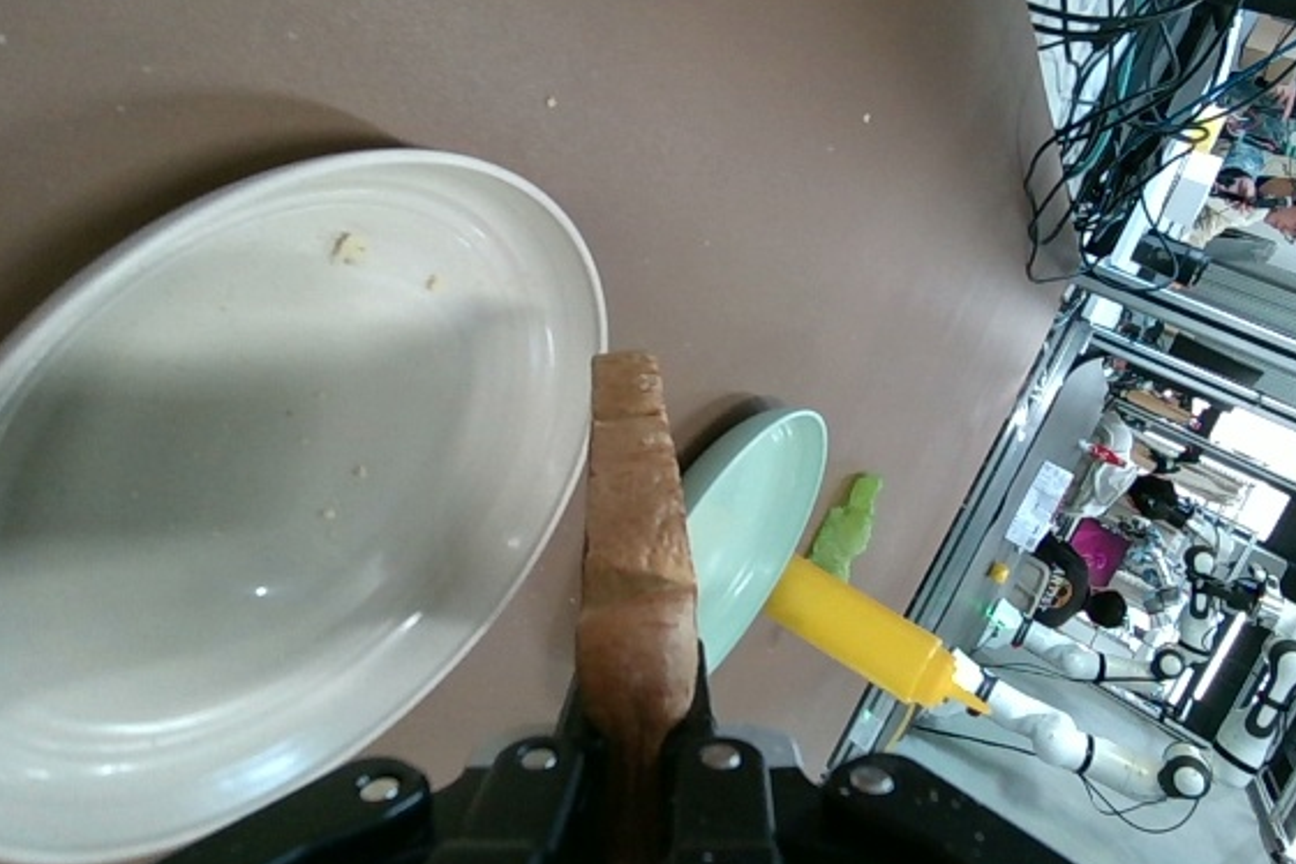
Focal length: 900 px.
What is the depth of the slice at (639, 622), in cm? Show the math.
Actual size: about 1.8 cm
Opposite edges: (578, 622), (696, 622)
Apparent size = 696 - 578 = 118 px
Distance = focal length * actual size / apparent size = 900 * 1.8 / 118 = 13.7 cm
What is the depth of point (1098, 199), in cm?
117.8
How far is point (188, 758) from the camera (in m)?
0.246
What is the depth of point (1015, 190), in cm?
83.3
